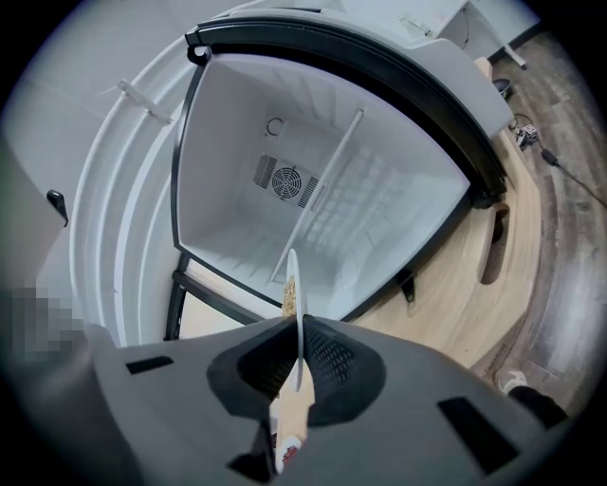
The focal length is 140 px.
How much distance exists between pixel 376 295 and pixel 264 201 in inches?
14.83

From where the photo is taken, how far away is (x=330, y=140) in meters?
0.299

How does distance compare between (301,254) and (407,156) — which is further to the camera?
(301,254)

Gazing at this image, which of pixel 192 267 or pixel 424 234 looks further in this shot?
pixel 192 267

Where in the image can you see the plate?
[301, 296]

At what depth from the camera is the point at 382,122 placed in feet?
0.456

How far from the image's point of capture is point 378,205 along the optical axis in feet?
1.128

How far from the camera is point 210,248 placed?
307 mm

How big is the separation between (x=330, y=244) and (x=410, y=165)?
0.292 m

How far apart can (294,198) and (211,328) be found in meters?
1.451

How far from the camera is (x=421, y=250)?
18.1 cm

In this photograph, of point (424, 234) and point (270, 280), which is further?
point (270, 280)

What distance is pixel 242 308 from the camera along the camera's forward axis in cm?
110.1

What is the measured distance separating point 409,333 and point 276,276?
0.939 feet

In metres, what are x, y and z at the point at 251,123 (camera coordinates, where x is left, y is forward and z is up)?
(0.124, 0.277, 0.295)

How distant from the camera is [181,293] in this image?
3.401 ft

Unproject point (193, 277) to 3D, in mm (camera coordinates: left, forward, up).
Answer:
(987, 1089, -296)

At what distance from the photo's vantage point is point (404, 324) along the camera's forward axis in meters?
0.189
